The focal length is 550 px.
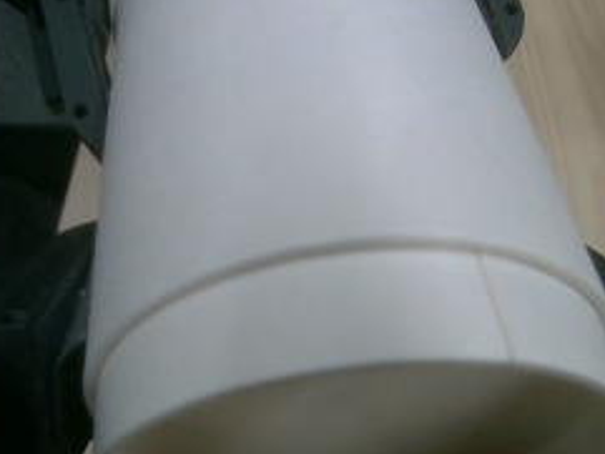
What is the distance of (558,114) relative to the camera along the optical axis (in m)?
0.280

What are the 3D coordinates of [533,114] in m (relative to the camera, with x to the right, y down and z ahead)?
(0.113, -0.056, 0.278)

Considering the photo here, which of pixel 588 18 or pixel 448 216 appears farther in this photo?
pixel 588 18

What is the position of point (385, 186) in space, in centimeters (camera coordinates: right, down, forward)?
(0.9, -0.4, 5.8)

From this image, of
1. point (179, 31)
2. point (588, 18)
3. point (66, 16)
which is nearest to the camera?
point (179, 31)

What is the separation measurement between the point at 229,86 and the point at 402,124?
2.1 centimetres

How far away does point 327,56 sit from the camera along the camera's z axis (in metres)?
0.067

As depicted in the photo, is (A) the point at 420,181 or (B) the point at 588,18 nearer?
(A) the point at 420,181

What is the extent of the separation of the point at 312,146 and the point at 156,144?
2.1 centimetres

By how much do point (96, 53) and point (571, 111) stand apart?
23.9 centimetres

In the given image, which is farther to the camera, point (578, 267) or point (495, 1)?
point (495, 1)

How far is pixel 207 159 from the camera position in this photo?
62 mm

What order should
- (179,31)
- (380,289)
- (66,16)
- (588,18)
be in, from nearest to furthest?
(380,289)
(179,31)
(66,16)
(588,18)

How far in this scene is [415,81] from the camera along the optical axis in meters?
0.068

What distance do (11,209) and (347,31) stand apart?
320 millimetres

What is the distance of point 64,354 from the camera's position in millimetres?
68

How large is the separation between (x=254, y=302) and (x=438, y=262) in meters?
0.018

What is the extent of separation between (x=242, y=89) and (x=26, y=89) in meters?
1.099

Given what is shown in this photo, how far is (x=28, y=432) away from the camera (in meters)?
0.065

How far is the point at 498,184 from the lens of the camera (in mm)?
65

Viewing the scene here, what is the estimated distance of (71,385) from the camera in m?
0.069

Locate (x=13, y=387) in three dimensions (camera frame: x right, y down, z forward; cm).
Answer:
(-3.5, 2.0, 6.4)

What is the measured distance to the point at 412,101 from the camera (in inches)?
2.58
